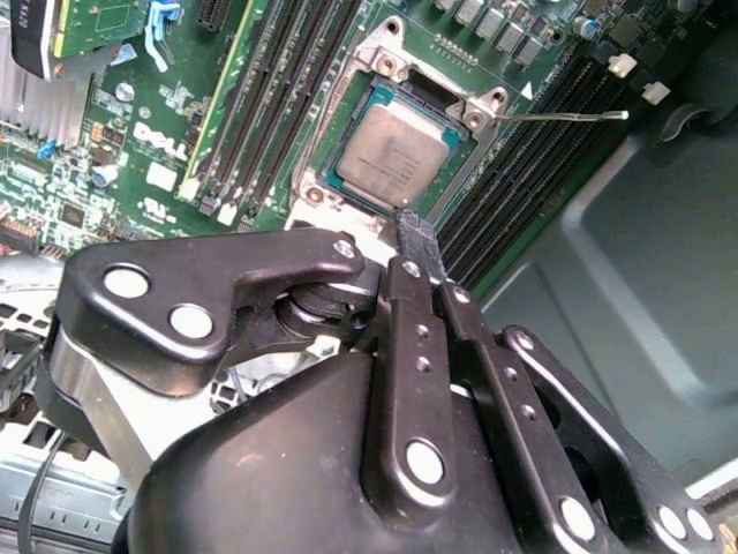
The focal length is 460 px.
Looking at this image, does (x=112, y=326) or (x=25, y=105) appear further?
(x=25, y=105)

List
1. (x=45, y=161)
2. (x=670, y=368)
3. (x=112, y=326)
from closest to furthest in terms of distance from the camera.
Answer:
(x=112, y=326)
(x=670, y=368)
(x=45, y=161)

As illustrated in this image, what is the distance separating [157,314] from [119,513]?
0.260m

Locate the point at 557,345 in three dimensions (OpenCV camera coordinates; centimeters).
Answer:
(8.2, 3.1, 19.7)

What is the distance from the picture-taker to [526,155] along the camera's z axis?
21.3 centimetres

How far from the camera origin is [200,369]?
6.8cm

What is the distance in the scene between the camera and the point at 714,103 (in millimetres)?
177

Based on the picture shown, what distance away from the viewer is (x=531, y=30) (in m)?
0.186

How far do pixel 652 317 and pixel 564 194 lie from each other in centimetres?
8.5

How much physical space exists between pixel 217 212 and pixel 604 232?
0.620 feet

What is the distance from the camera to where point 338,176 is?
0.721ft

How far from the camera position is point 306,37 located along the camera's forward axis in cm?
18.8

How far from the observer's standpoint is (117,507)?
260mm

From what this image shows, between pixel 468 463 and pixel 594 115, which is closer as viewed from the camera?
pixel 468 463

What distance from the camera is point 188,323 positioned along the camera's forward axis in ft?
0.229

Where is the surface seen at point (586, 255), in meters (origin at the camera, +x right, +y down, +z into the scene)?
(0.099, -0.009, 0.207)

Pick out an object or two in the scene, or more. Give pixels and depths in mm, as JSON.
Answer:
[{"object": "chip", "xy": [392, 156], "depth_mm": 210}, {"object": "case wall", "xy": [646, 266], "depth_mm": 177}]

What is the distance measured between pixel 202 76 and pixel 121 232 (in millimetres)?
95
